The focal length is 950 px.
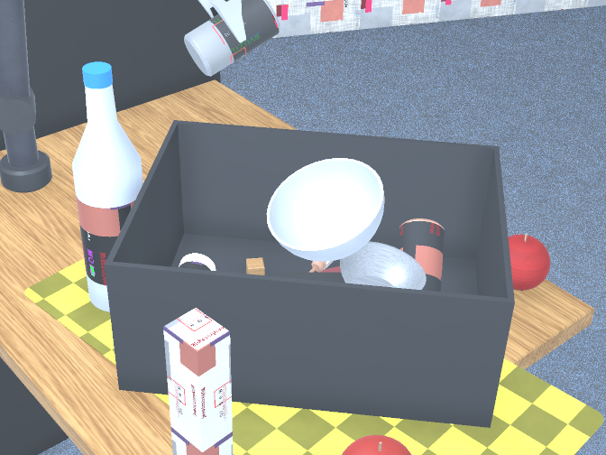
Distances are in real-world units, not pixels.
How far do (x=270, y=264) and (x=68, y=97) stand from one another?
0.482m

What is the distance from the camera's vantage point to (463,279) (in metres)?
1.209

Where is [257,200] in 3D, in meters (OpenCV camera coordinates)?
(-0.059, -0.034, 1.232)

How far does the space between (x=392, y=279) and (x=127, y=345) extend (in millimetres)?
306

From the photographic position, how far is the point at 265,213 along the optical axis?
4.072 feet

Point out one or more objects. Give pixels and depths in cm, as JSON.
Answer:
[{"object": "bottle", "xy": [103, 178], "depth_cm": 103.7}, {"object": "bowl", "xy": [326, 209], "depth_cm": 109.6}, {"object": "can", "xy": [222, 42], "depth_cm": 129.6}]

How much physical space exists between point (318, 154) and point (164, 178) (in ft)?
0.631

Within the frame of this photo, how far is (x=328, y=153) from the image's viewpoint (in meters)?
1.179

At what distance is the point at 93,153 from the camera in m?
1.032

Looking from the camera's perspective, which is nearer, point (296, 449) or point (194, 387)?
point (194, 387)

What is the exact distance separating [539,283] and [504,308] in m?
0.284

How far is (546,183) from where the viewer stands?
263.4 centimetres

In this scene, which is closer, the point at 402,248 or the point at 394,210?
the point at 402,248

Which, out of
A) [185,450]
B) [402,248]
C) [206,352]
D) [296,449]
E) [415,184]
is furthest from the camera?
[415,184]

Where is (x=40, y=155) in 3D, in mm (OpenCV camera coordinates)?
(-376, -103, 1370)

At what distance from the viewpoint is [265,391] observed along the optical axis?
3.324ft

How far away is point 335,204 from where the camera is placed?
109.5 cm

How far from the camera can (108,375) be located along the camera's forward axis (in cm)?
105.8
